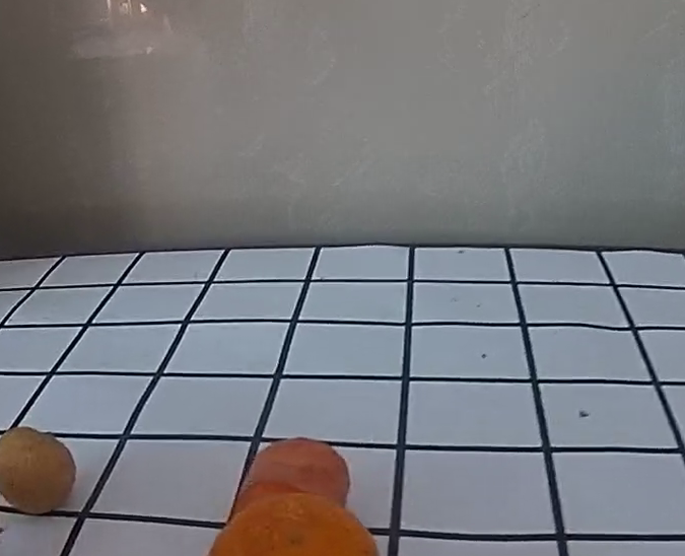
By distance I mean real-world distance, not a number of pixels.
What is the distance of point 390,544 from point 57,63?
0.32 meters

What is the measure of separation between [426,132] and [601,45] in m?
0.10

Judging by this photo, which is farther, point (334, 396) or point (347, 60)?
point (347, 60)

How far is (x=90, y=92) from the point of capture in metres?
0.40

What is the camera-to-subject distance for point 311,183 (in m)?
0.41

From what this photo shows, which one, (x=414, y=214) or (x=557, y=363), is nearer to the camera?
(x=557, y=363)

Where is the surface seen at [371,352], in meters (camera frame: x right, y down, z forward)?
(0.011, 0.028, 0.288)

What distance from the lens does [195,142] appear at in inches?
15.81

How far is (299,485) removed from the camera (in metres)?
0.18

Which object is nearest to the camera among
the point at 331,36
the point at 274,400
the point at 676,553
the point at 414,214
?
the point at 676,553

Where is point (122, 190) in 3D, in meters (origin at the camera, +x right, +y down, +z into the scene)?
(-0.123, -0.052, 0.417)

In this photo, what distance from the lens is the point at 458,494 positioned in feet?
0.70

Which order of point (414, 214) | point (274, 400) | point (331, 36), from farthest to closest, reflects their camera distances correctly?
point (414, 214), point (331, 36), point (274, 400)

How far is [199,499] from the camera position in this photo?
21.6cm

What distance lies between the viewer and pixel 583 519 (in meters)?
0.20

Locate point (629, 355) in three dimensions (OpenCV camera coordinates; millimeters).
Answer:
(111, 27, 277)

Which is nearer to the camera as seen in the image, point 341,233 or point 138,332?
point 138,332

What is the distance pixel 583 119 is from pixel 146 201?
24.0 cm

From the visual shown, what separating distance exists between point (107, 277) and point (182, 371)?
0.350 ft

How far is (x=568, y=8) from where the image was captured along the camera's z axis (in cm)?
35.2

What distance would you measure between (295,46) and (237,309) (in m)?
0.14

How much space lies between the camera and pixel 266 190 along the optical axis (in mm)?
409

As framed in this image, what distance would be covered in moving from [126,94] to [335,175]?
12.2 cm
